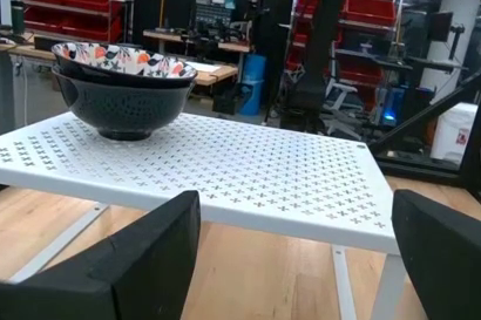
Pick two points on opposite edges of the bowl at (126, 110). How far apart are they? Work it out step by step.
True span ≈ 8.8 cm
Edges: (67, 104), (177, 115)
Span in pixels = √((177 - 67)² + (115 - 104)²) = 111 px
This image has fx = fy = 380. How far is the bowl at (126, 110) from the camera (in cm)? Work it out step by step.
Distance from the camera = focal length · true span / span in pixels = 380 · 8.8 / 111 = 30.1 cm
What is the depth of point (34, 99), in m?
3.077
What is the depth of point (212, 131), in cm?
38.6
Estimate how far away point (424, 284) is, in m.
0.090
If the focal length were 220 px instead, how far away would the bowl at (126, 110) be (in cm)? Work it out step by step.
Distance from the camera = focal length · true span / span in pixels = 220 · 8.8 / 111 = 17.4 cm
